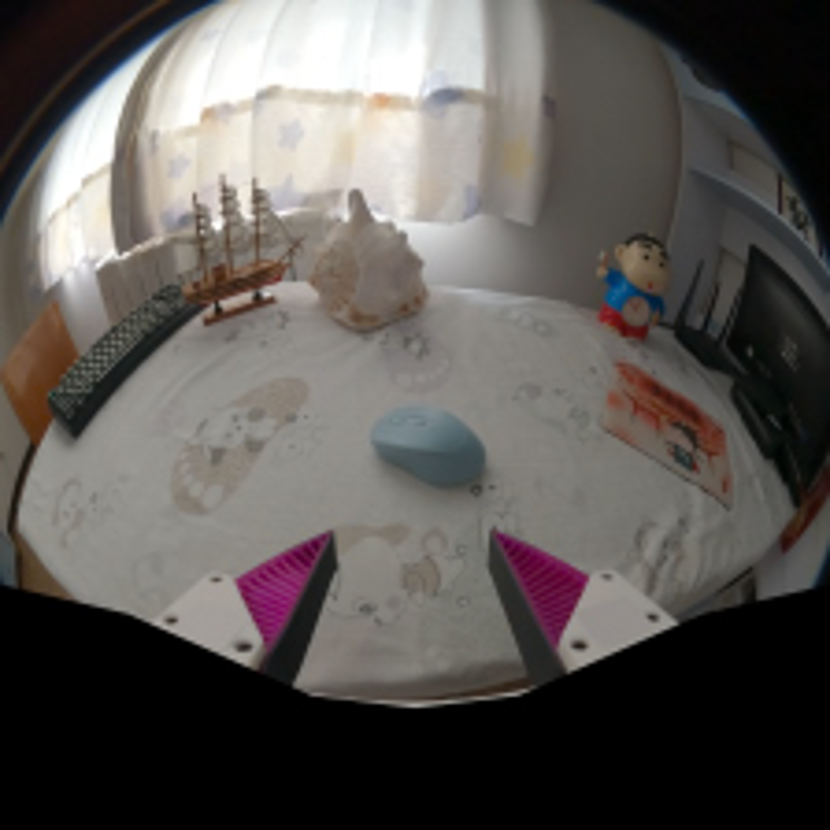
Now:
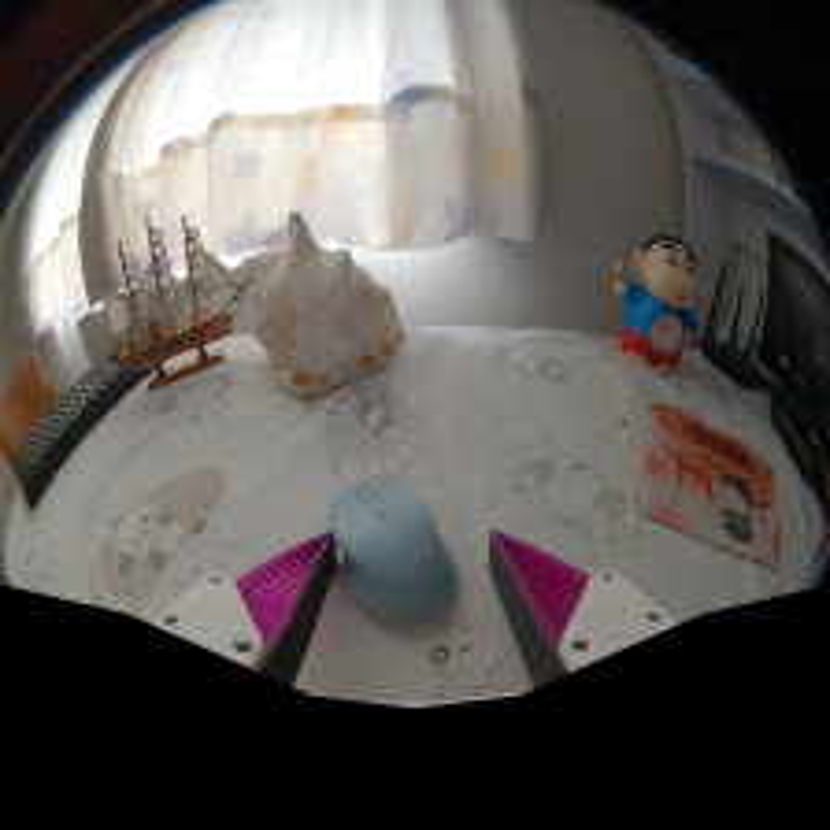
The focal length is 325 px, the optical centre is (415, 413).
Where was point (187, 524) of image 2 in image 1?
[279, 417]
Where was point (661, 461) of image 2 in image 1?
[620, 399]
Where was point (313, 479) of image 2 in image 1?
[378, 385]
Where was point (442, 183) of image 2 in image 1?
[465, 172]
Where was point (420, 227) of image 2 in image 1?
[444, 206]
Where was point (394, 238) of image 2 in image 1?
[420, 212]
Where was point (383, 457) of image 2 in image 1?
[426, 373]
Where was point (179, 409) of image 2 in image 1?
[246, 337]
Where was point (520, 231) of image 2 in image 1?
[524, 216]
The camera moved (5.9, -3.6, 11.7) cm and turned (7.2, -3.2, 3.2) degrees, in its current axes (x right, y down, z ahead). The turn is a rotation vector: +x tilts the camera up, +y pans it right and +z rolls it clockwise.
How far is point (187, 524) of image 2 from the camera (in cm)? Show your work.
Match in image 1: (279, 417)
Lens distortion: too large to triangulate
Depth ≈ 19.2 cm
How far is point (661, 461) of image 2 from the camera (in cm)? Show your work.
Match in image 1: (620, 399)
Lens distortion: too large to triangulate
Depth ≈ 25.2 cm
